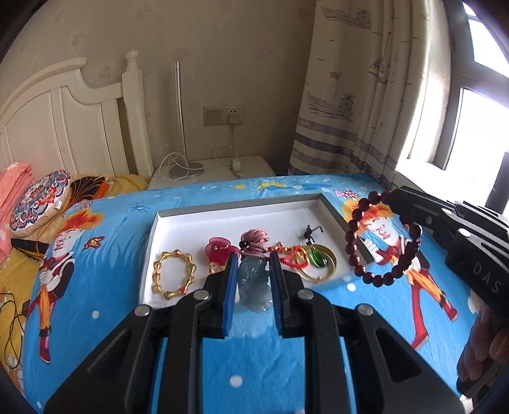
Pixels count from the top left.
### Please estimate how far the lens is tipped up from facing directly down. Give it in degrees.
52°

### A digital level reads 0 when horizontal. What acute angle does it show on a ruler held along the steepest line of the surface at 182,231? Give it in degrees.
2°

